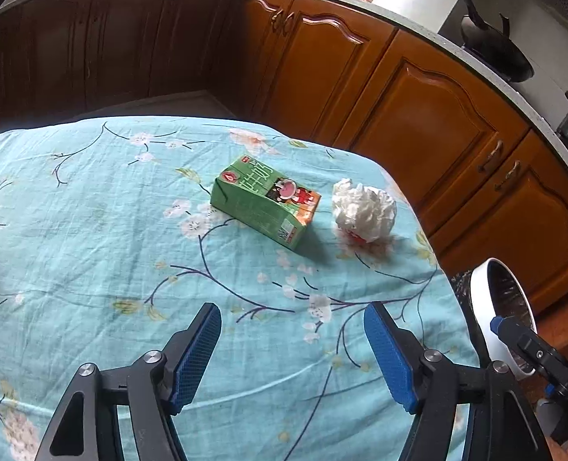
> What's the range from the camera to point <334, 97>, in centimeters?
About 78.1 cm from the camera.
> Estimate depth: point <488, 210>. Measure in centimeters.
Point <488, 210> sits about 54.1 cm away.
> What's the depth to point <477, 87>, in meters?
It's about 0.437 m away.
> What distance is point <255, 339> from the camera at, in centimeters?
About 17.3 cm from the camera.
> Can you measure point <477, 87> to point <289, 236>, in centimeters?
~65.1 cm
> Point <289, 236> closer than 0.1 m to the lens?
No
